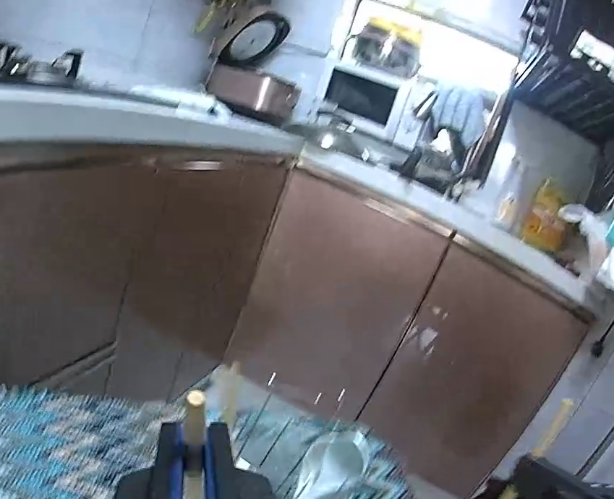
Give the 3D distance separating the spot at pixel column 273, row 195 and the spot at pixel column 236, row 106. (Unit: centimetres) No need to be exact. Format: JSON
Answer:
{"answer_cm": 51}
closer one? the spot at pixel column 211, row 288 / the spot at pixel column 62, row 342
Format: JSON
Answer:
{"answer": "spot at pixel column 62, row 342"}
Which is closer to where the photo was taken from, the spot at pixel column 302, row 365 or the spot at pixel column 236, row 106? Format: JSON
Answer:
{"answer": "spot at pixel column 302, row 365"}
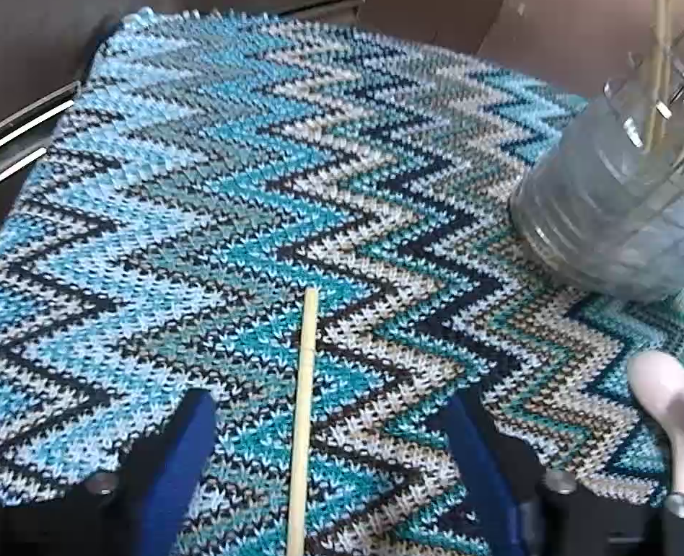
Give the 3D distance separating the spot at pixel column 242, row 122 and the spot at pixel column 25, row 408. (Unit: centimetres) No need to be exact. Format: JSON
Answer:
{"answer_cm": 18}
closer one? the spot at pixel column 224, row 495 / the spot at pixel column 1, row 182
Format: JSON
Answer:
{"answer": "spot at pixel column 224, row 495"}
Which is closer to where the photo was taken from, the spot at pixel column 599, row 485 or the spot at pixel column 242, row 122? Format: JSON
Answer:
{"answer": "spot at pixel column 599, row 485"}
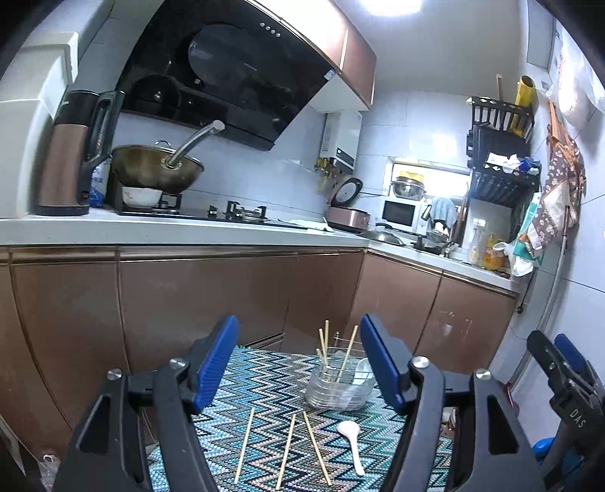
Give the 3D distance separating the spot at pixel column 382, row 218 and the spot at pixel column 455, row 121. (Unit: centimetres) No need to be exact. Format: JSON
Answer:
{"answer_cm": 106}
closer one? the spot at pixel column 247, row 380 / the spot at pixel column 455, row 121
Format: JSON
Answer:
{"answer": "spot at pixel column 247, row 380"}
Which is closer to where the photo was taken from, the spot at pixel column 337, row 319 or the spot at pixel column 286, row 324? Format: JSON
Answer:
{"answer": "spot at pixel column 286, row 324"}
